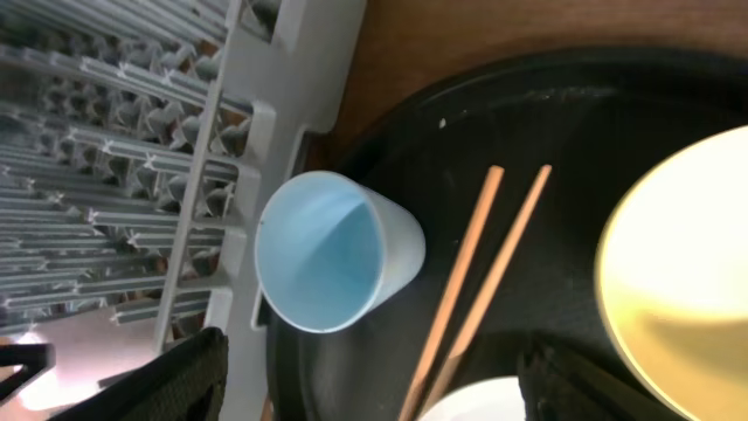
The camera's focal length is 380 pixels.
1. I'm trying to aim at the black tray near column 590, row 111 — tell me the sideways and up/down shift.
[A] right by 11.9 centimeters; up by 3.4 centimeters [B] left by 11.9 centimeters; up by 3.4 centimeters [C] left by 11.9 centimeters; down by 3.4 centimeters [D] right by 11.9 centimeters; down by 3.4 centimeters
[A]
2. How far does the hand have to reach forward to get level with the black tray?
[A] 27.6 centimeters [B] 13.8 centimeters
[B]
3. Compared with the jaws, is the yellow bowl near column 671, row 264 on the left or the right?
[A] left [B] right
[B]
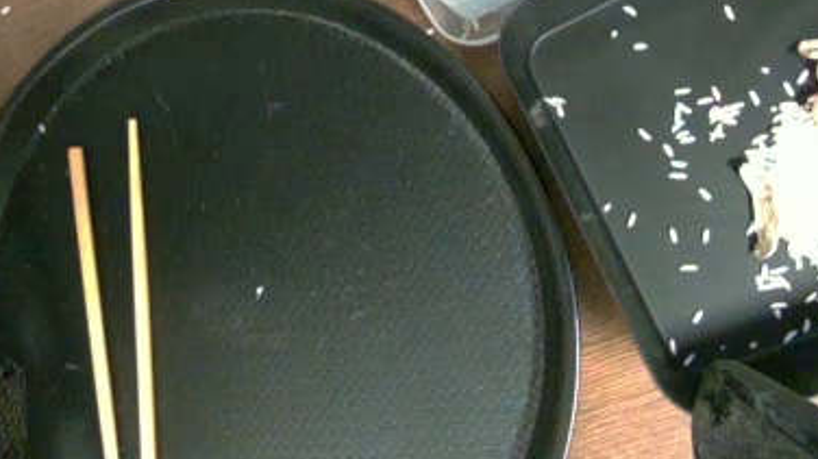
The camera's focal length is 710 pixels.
4. How far does the hand have to reach forward to get level with the black tray near column 368, row 325?
[A] 20.9 centimeters [B] 5.8 centimeters [C] 11.1 centimeters
[A]
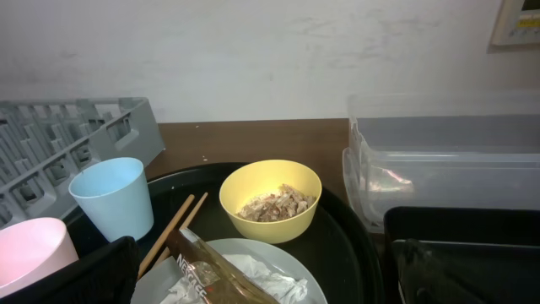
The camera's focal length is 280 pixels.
5. How far does the hand have to reach forward to get level with the wooden chopstick near column 158, row 244?
[A] 26.8 centimeters [B] 11.1 centimeters [C] 17.2 centimeters [D] 7.1 centimeters
[C]
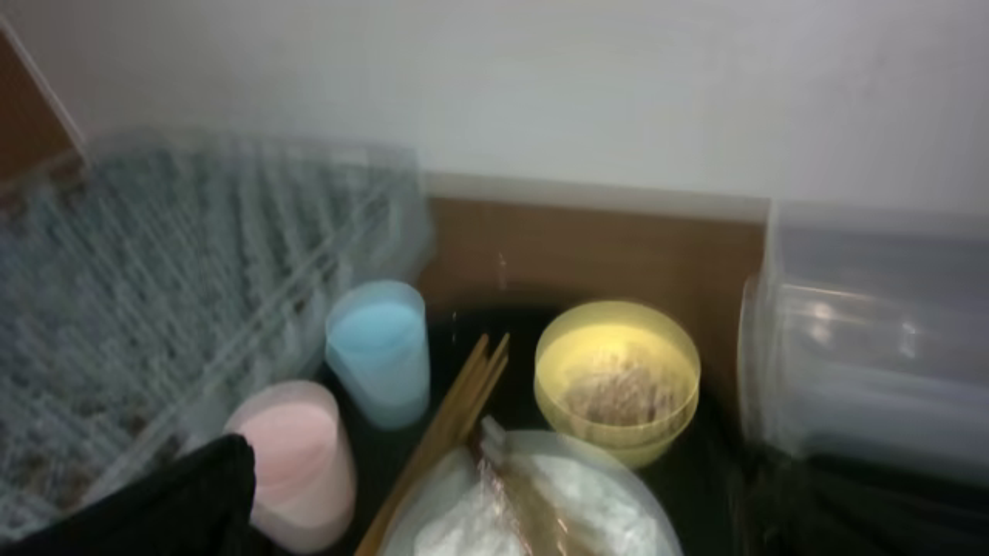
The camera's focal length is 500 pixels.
6. How far does the hand have to reach forward to get level with the yellow bowl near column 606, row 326?
[A] 45.1 centimeters [B] 29.9 centimeters [C] 68.2 centimeters [D] 103.0 centimeters
[B]
